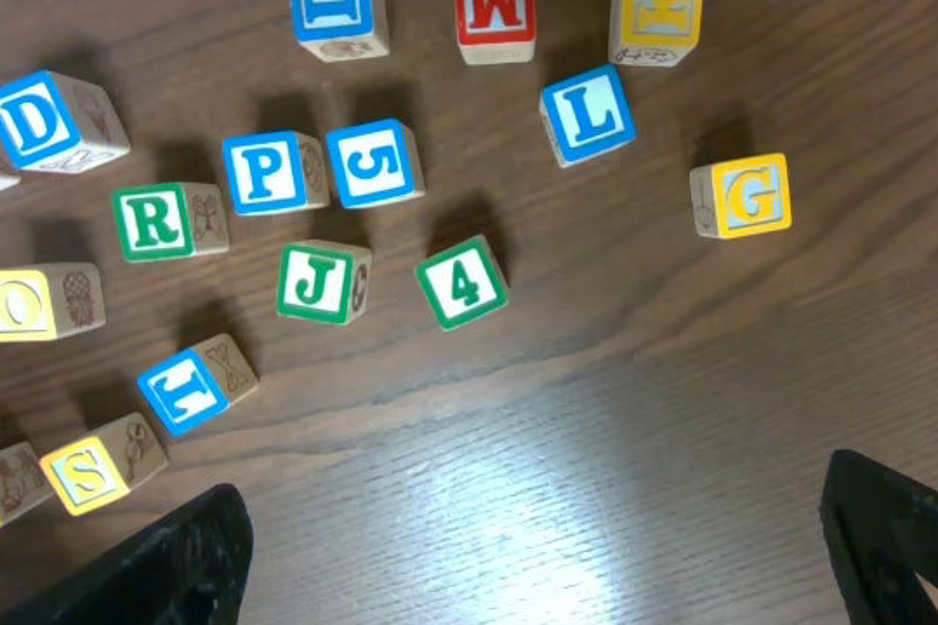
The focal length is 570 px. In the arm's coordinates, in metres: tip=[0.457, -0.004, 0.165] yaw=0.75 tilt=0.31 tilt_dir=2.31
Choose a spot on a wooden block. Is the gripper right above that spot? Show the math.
Wooden block: pixel (42, 304)
Where the gripper would land: (517, 339)
Offset right in the picture ≈ -0.197 m
Offset up in the picture ≈ 0.018 m
Picture right, in the arm's axes = (cos(yaw), sin(yaw)) = (cos(0.75), sin(0.75)) = (0.732, 0.682)
Picture up, in the arm's axes = (-sin(yaw), cos(yaw)) = (-0.682, 0.732)
Move = offset right · picture right + offset up · picture up = -0.197 · (0.732, 0.682) + 0.018 · (-0.682, 0.732) = (-0.156, -0.121) m
Goal = tip + move = (0.457, -0.004) + (-0.156, -0.121) = (0.301, -0.125) m
Distance to move = √((-0.156)² + (-0.121)²) = 0.197 m
Lined up (within 0.02 m)? 0.197 ≥ 0.02, so no
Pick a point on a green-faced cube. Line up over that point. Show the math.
Green-faced cube: pixel (169, 214)
Where the gripper would land: (517, 339)
Offset right in the picture ≈ -0.141 m
Offset up in the picture ≈ 0.056 m
Picture right, in the arm's axes = (cos(yaw), sin(yaw)) = (cos(0.75), sin(0.75)) = (0.732, 0.682)
Picture up, in the arm's axes = (-sin(yaw), cos(yaw)) = (-0.682, 0.732)
Move = offset right · picture right + offset up · picture up = -0.141 · (0.732, 0.682) + 0.056 · (-0.682, 0.732) = (-0.141, -0.055) m
Goal = tip + move = (0.457, -0.004) + (-0.141, -0.055) = (0.316, -0.059) m
Distance to move = √((-0.141)² + (-0.055)²) = 0.151 m
Lined up before the move (within 0.02 m)? 0.151 ≥ 0.02, so no
